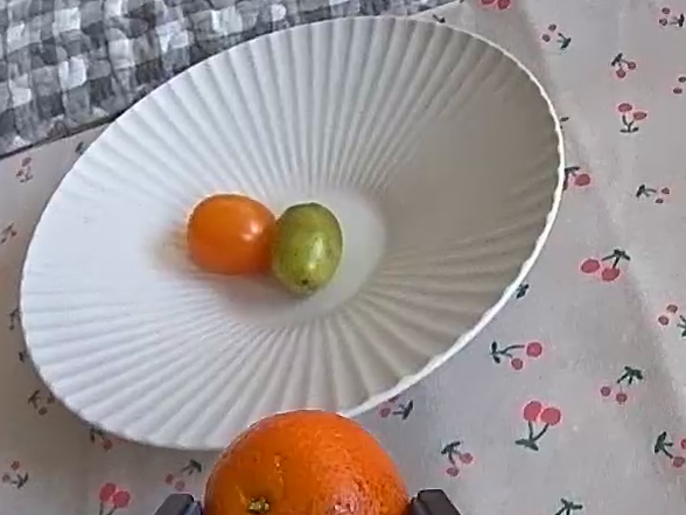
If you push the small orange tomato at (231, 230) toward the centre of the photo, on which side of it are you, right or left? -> left
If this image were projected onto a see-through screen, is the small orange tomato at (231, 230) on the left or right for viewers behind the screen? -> right
